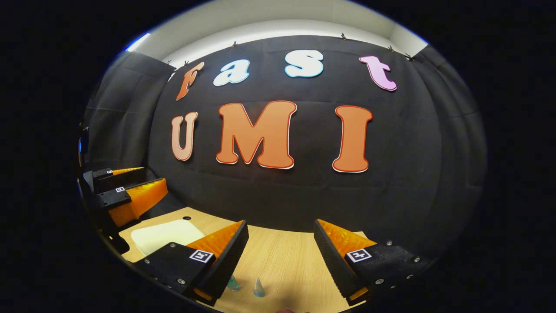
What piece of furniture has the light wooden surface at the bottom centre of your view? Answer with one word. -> Table
What is the distance between the table seen at x=282, y=261 and the spot at pixel x=309, y=161, measured point to point in cm? Number only. -> 45.2
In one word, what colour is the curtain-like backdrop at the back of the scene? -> Black
Which is at less depth: the table seen at x=282, y=261 or the spot at pixel x=307, y=198? -> table seen at x=282, y=261
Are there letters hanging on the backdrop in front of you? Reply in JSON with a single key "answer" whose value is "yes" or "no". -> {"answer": "yes"}
Determine whether the spot at pixel x=390, y=137 is positioned at a distance of less than 100cm from the camera. (yes/no) -> yes
